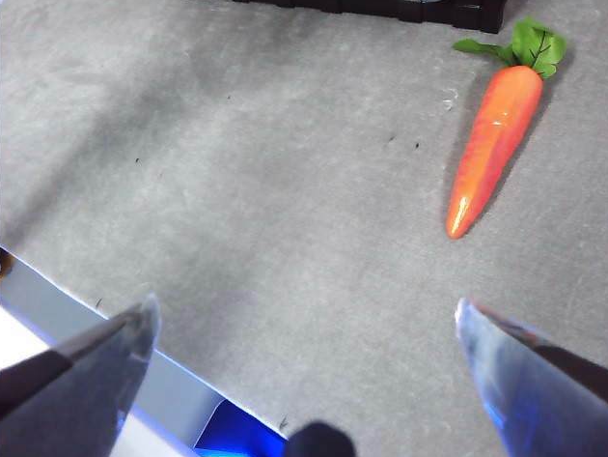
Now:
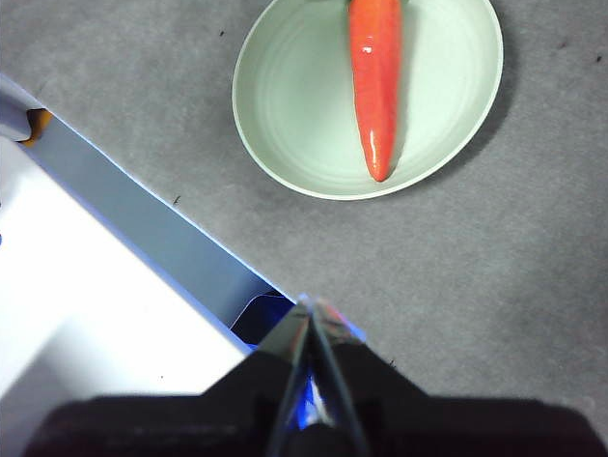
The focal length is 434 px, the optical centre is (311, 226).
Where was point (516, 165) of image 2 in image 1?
[367, 233]
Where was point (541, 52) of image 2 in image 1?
[376, 146]
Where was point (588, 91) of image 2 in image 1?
[411, 170]
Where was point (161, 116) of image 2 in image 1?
[87, 233]
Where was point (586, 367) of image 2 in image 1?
[439, 395]
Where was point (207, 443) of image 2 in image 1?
on the gripper
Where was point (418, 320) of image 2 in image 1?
[303, 377]
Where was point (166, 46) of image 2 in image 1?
[92, 176]
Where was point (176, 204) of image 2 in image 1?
[98, 307]
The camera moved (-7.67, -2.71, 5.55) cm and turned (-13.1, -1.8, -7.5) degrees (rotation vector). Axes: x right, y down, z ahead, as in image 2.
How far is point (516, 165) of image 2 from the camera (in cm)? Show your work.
In image 1: (367, 233)
Lens distortion: small
With the camera's turn undone = (367, 233) rotated by (13.1, 1.8, 7.5) degrees = (387, 141)
Parallax in x = 387 - 516 = -129 px
Pixels from centre = 387 - 311 = 76 px
Depth = (focal length · move right - pixels from centre · move ahead) / parallax = (434 · (-7.67) - 76 · 5.55) / (-129) = (-3328.78 - 421.8) / (-129) = -3750.58 / (-129) = 29.1 cm
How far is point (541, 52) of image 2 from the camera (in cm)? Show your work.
In image 1: (376, 146)
Lens distortion: small
With the camera's turn undone = (376, 146) rotated by (13.1, 1.8, 7.5) degrees = (413, 48)
Parallax in x = 413 - 541 = -128 px
Pixels from centre = 413 - 311 = 102 px
Depth = (focal length · move right - pixels from centre · move ahead) / parallax = (434 · (-7.67) - 102 · 5.55) / (-128) = (-3328.78 - 566.1) / (-128) = -3894.88 / (-128) = 30.4 cm
